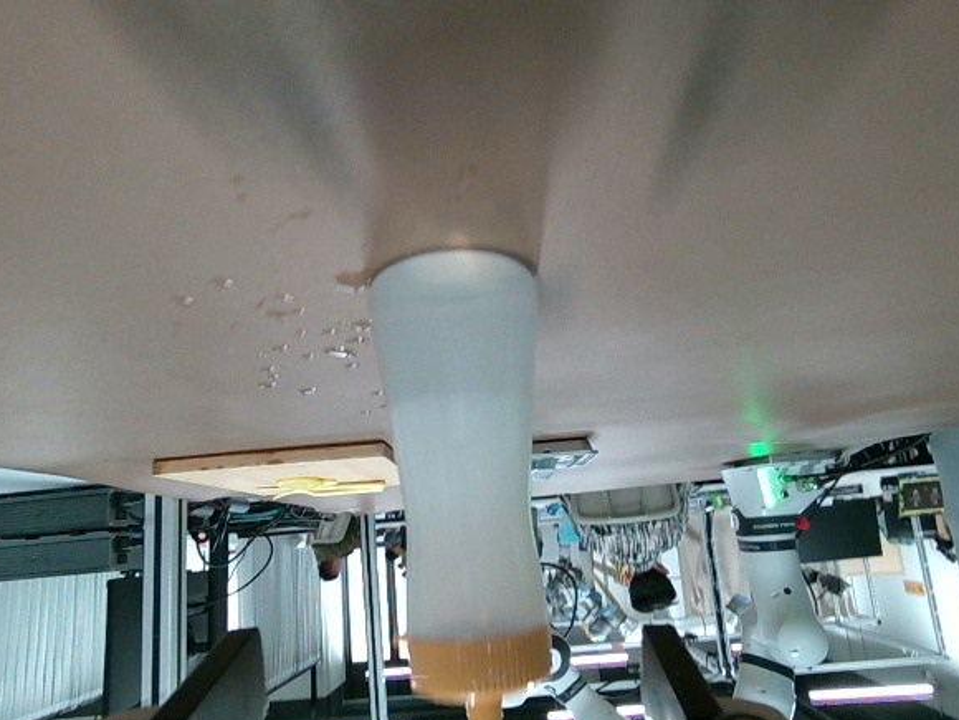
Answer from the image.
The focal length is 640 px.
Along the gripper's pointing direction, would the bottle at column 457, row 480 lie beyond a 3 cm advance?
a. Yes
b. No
a.

